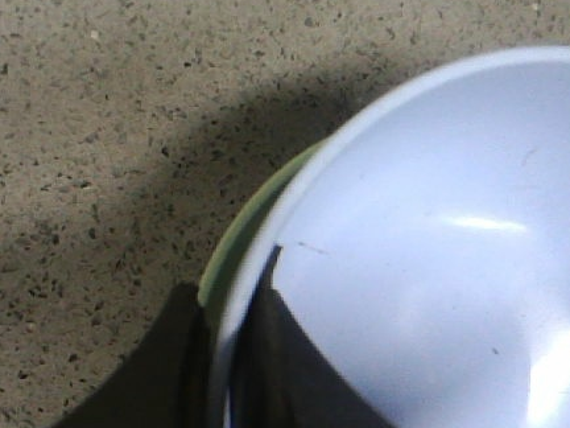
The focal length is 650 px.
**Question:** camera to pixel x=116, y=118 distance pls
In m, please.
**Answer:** ~0.19 m

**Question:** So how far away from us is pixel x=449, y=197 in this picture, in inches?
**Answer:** ~6 in

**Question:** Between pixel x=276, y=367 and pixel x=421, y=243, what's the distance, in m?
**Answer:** ~0.09 m

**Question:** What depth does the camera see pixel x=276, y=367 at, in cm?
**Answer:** ~9 cm

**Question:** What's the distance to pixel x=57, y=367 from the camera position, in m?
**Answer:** ~0.18 m

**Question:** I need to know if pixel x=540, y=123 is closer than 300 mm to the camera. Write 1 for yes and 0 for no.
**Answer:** 1

